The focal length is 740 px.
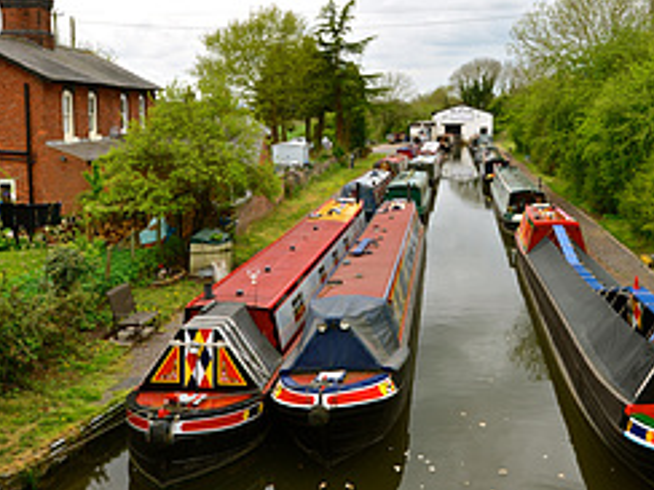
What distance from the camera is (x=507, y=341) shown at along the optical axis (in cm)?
1674

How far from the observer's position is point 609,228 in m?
26.5

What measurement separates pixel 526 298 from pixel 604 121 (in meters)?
10.6

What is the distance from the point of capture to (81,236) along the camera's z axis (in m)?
20.5

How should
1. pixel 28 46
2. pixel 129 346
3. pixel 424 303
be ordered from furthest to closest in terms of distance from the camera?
1. pixel 28 46
2. pixel 424 303
3. pixel 129 346

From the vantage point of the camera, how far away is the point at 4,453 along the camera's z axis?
10.8m

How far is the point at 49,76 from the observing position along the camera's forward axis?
75.3 ft

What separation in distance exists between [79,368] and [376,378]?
18.8 feet

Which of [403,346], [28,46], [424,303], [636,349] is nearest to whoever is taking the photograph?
[636,349]

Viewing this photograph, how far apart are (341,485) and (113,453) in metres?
3.50

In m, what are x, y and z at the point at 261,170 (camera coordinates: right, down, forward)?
(-1.76, -2.23, 21.49)

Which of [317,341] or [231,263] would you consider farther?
[231,263]

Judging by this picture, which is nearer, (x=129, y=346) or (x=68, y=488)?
(x=68, y=488)

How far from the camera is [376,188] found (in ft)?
99.6

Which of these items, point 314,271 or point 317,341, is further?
point 314,271

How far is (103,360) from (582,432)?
844cm

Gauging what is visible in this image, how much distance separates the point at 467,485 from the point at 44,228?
16204 millimetres

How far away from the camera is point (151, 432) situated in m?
10.2

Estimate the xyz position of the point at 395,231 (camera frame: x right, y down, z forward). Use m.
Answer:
(1.94, -0.41, 19.91)

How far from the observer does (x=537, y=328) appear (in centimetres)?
1764

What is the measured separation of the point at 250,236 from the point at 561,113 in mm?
19423

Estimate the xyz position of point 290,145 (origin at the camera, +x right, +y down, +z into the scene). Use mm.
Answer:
(-1805, -5649, 41399)

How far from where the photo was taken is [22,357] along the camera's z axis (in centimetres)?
1271
